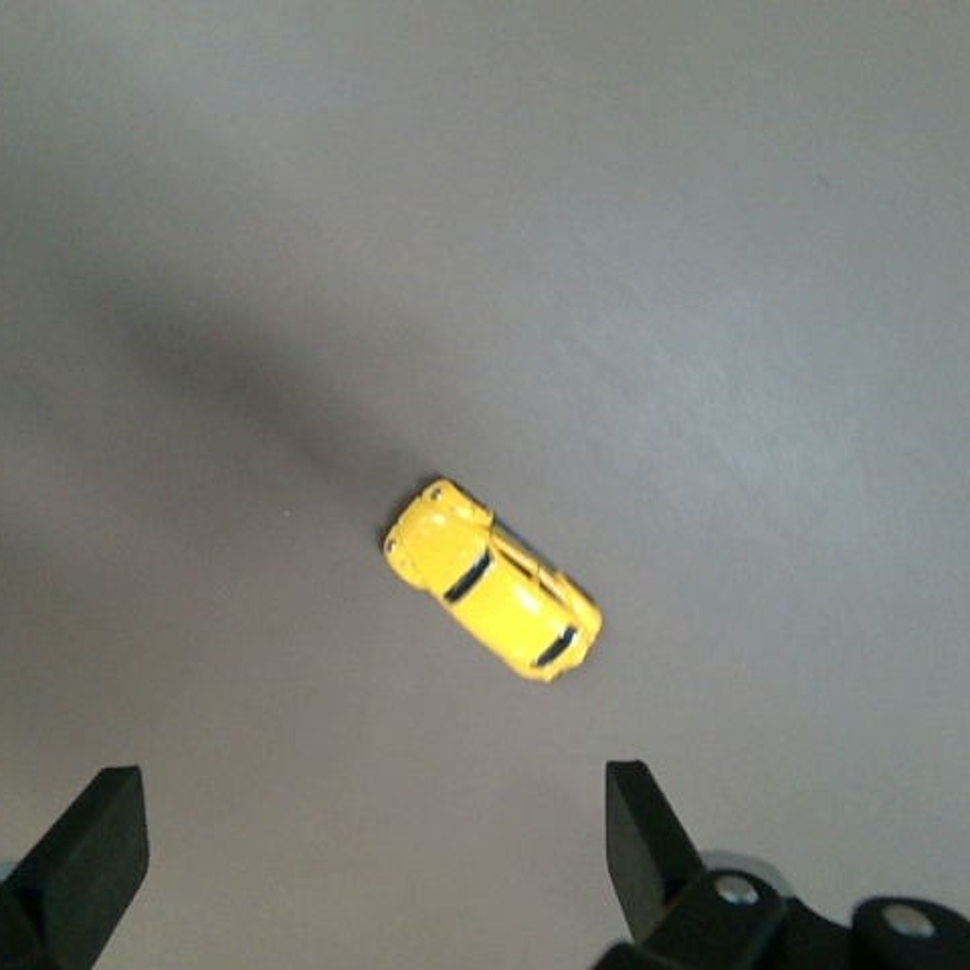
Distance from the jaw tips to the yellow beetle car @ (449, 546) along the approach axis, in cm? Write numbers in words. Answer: Sixteen centimetres.
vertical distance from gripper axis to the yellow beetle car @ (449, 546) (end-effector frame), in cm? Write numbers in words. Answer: Up by two centimetres.
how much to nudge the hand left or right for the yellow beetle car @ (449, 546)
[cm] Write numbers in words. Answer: Right by two centimetres.
